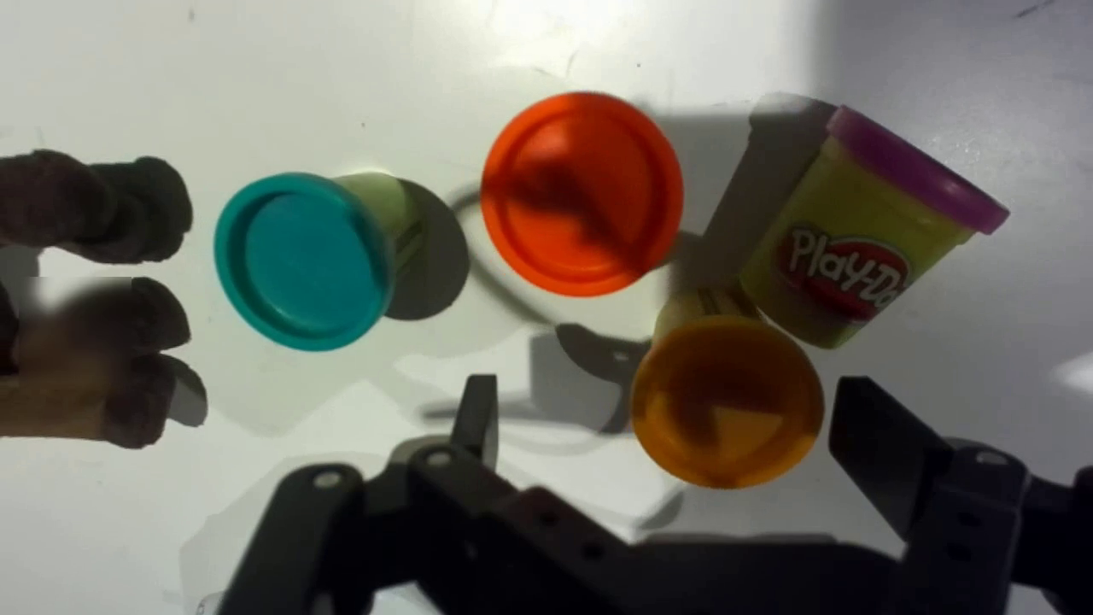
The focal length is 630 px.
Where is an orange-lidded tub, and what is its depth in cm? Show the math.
Pixel: (727, 418)
Edges: (652, 460), (783, 333)
Span in the image = sqrt((783 - 652)**2 + (460 - 333)**2) = 182 px
Actual span ~ 5.1 cm
Distance = focal length * actual span / span in the image = 630 * 5.1 / 182 = 17.7 cm
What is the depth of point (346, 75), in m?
0.21
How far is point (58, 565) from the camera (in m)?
0.32
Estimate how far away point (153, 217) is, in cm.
22.4
